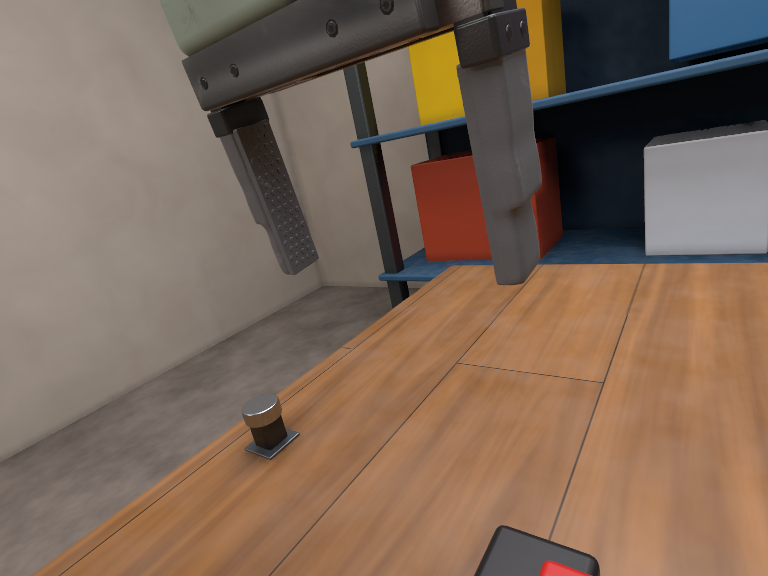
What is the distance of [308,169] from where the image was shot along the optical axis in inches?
122.46

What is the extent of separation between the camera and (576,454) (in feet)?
1.020

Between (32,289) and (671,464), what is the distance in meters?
2.418

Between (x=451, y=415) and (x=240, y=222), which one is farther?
(x=240, y=222)

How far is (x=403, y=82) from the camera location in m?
2.486

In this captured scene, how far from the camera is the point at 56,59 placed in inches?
79.36

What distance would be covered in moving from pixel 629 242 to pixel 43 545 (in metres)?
2.098

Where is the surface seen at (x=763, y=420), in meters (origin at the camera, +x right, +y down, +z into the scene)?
(0.262, 0.091, 0.307)

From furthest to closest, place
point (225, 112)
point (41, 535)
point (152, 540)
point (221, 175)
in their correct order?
point (221, 175), point (41, 535), point (152, 540), point (225, 112)

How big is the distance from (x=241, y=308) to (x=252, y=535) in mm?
2682

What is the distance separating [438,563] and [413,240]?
262.8 cm

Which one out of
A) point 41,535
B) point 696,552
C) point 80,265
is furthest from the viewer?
point 80,265

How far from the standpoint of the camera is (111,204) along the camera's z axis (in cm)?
221.6

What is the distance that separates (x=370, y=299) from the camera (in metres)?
2.930

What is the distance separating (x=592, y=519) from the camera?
261 millimetres

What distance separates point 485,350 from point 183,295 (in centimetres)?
240.6

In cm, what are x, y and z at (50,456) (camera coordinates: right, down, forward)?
(-139.0, 70.2, 185.2)

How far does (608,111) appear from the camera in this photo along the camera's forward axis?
156.1cm

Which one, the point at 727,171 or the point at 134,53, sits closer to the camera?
the point at 727,171

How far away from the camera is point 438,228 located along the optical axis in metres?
1.687

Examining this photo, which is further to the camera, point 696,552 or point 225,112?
point 696,552

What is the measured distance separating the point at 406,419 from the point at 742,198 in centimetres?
124.7

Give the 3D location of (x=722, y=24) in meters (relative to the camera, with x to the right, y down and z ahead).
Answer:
(0.803, -0.625, 1.054)
